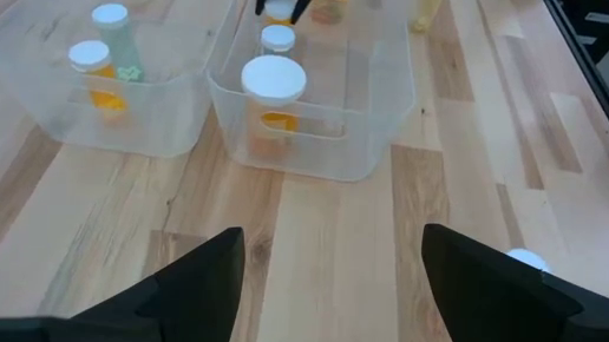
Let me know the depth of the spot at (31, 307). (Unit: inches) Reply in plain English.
The estimated depth of the spot at (31, 307) from the camera is 8.7in.

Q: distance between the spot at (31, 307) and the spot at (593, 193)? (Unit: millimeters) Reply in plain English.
As the crow flies, the spot at (31, 307) to the spot at (593, 193) is 430mm.

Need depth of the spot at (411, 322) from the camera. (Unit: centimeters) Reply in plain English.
The spot at (411, 322) appears at a camera distance of 24.4cm.

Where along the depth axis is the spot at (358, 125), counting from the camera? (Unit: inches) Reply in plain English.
Along the camera's viewing axis, the spot at (358, 125) is 10.0in out.

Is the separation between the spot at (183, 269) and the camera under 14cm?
Yep.

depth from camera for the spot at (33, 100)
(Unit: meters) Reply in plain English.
Relative to the camera, the spot at (33, 100) sits at a depth of 0.263m.

